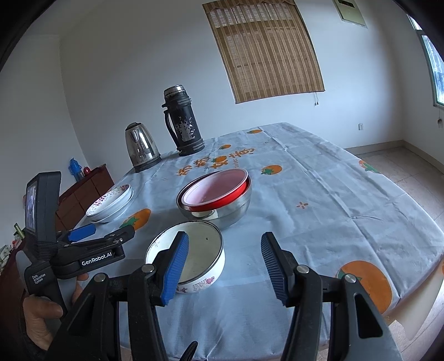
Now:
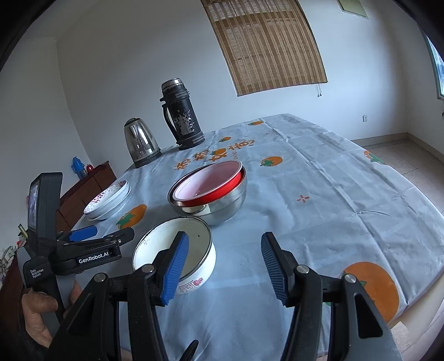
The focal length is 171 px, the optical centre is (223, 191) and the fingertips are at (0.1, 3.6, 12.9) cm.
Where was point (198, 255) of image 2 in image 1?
[210, 256]
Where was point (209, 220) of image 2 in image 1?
[217, 224]
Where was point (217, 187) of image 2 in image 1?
[225, 194]
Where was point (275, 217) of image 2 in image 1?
[277, 222]
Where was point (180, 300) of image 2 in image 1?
[192, 298]
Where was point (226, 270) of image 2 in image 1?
[235, 269]
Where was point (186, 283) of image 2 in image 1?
[199, 281]
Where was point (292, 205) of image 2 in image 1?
[292, 211]
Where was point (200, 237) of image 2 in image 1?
[209, 239]
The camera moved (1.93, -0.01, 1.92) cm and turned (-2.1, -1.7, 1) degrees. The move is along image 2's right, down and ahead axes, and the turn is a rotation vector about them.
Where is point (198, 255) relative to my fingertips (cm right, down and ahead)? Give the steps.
In image 1: (210, 256)
Lens distortion: small
Corrected for the turn = (210, 256) rotated by (2.1, 1.7, -1) degrees = (216, 249)
Disparity in x = 216 - 198 = 18 px
Pixels from centre = 216 - 223 = -7 px
Depth = (focal length * move right - pixels from centre * move ahead) / disparity = (171 * 1.93 - (-7) * 1.92) / 18 = (330.03 - (-13.44)) / 18 = 343.47 / 18 = 19.1 cm
Right of the camera ≈ -3.0 cm
Down from the camera ≈ 7.6 cm
Offset = (right, down, depth) - fingertips = (-3.0, 7.6, 19.1) - (0.1, 3.6, 12.9) = (-3.1, 4.0, 6.2) cm
Is that point where the fingertips would close? no
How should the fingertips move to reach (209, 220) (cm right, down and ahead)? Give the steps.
In image 1: (217, 224)
Lens distortion: small
Corrected for the turn = (217, 224) rotated by (2.1, 1.7, -1) degrees = (223, 218)
Disparity in x = 223 - 209 = 14 px
Pixels from centre = 223 - 223 = 0 px
Depth = (focal length * move right - pixels from centre * move ahead) / disparity = (171 * 1.93 - 0 * 1.92) / 14 = (330.03 - 0) / 14 = 330.03 / 14 = 23.6 cm
Right of the camera = (x - centre x) * depth / focal length = (209 - 223) * 23.6 / 171 = -1.9 cm
Down from the camera = (y - centre y) * depth / focal length = (220 - 191) * 23.6 / 171 = 4.0 cm
Offset = (right, down, depth) - fingertips = (-1.9, 4.0, 23.6) - (0.1, 3.6, 12.9) = (-2.0, 0.4, 10.7) cm
Is that point where the fingertips would close? no
